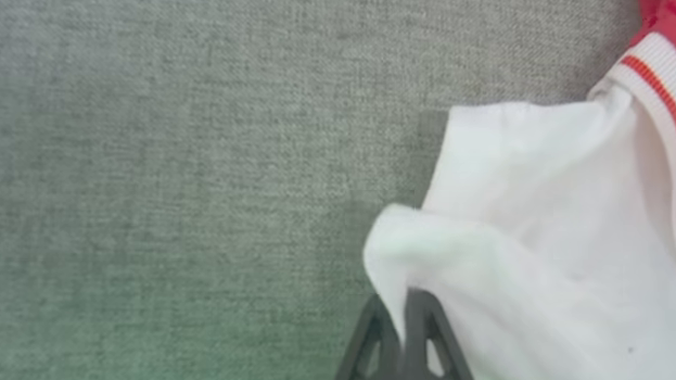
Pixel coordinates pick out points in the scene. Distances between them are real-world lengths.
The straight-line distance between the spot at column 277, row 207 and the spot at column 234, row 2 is 49 millimeters.
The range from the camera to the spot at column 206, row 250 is 113 millimeters.
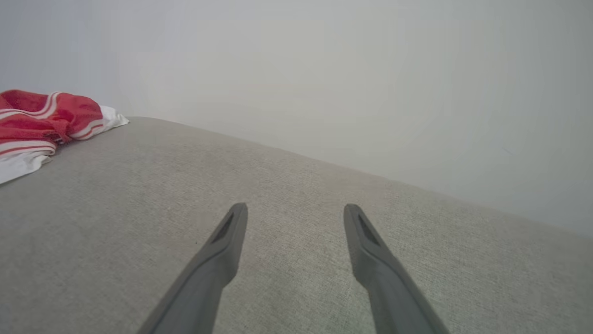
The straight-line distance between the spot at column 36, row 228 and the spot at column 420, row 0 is 492 millimeters.
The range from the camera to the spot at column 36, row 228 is 215 millimeters.
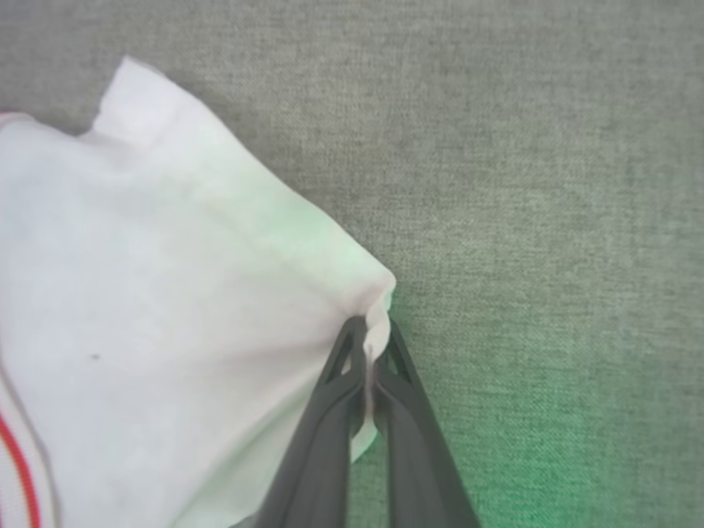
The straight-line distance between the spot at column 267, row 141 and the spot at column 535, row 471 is 111 millimeters.
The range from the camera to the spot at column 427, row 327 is 94 millimeters.
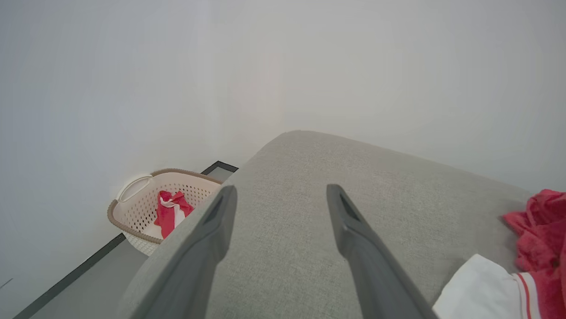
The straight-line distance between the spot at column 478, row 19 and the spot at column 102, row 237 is 999 millimeters.
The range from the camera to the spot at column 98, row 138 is 513 millimeters.
